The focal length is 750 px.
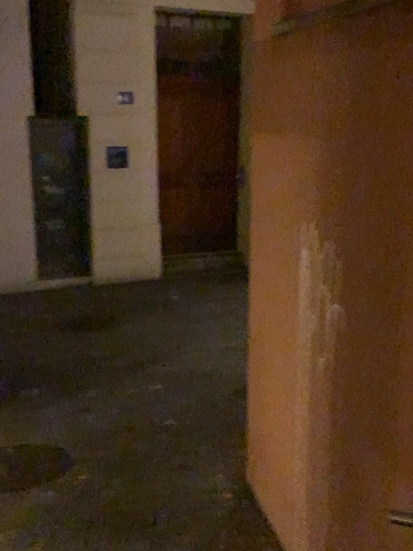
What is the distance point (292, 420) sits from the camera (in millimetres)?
3403

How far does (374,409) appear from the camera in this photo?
2.54 meters

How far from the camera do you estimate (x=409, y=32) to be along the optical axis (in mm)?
2179

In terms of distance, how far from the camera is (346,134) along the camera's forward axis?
2657 millimetres

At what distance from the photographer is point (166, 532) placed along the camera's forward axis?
12.7 feet

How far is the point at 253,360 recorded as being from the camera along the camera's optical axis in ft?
12.7

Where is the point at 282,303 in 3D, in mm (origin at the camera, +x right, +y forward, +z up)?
(357, 3515, -133)

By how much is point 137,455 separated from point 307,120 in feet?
8.46

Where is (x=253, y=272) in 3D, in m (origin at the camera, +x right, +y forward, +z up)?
(0.24, 3.75, 0.02)

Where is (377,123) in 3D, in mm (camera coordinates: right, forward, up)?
(557, 2411, 493)

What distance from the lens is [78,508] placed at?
163 inches

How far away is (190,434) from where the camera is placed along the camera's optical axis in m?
5.03

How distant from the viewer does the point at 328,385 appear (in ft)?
9.59

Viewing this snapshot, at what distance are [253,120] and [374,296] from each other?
1.54 meters
